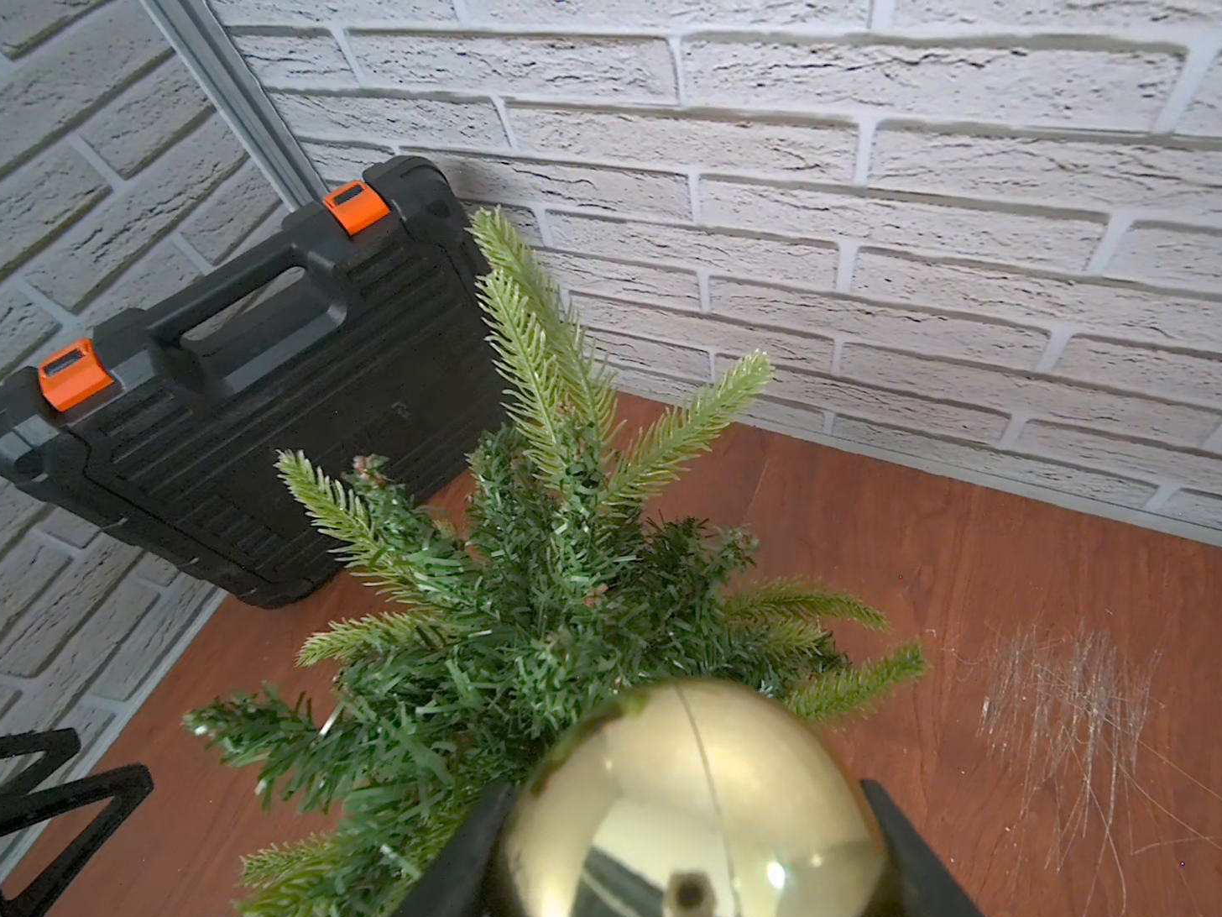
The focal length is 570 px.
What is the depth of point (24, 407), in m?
0.384
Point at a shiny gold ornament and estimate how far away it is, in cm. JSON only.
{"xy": [695, 876], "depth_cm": 6.4}
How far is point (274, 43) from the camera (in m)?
0.531
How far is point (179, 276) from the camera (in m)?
0.573
